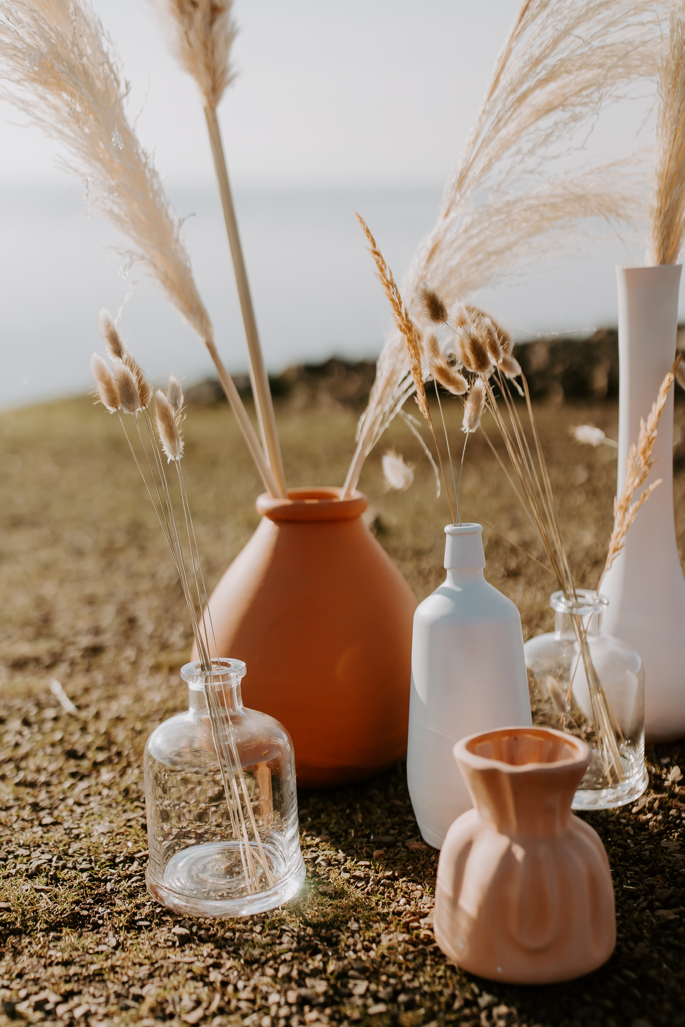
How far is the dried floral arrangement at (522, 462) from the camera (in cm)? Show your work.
Edge pixels: (356, 214), (615, 785)
Real size ≈ 38.1 cm
Apparent size = √((615 - 356)² + (785 - 214)²) = 627 px
Focal length ≈ 1330 px
Depth = focal length · real size / apparent size = 1330 · 38.1 / 627 = 80.8 cm
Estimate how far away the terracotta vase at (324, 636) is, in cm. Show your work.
Edge pixels: (311, 486), (311, 786)
Real size ≈ 19.8 cm
Apparent size = 786 - 486 = 300 px
Depth = focal length · real size / apparent size = 1330 · 19.8 / 300 = 87.8 cm
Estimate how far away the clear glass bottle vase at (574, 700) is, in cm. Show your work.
Edge pixels: (561, 591), (622, 804)
Real size ≈ 14.2 cm
Apparent size = √((622 - 561)² + (804 - 591)²) = 222 px
Depth = focal length · real size / apparent size = 1330 · 14.2 / 222 = 85.1 cm
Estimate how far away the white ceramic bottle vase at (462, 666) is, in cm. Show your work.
Edge pixels: (451, 523), (437, 848)
Real size ≈ 19.2 cm
Apparent size = √((451 - 437)² + (848 - 523)²) = 325 px
Depth = focal length · real size / apparent size = 1330 · 19.2 / 325 = 78.6 cm
